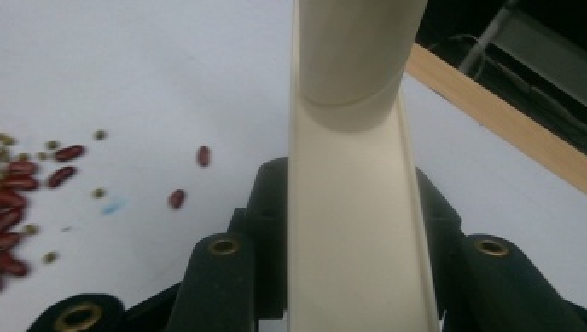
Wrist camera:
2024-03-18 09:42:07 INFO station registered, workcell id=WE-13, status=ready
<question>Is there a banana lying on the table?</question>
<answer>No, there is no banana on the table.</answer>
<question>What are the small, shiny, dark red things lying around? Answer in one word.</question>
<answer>Beans</answer>
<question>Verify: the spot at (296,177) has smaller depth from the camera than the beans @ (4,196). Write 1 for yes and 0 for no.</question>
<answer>1</answer>
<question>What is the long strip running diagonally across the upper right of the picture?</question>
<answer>It is the light wood-coloured edge of the table.</answer>
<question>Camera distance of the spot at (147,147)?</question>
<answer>Somewhere near 8.9 inches.</answer>
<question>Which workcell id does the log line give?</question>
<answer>The log line gives the workcell id as WE-13.</answer>
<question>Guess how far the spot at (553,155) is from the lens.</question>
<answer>Around 13.5 inches.</answer>
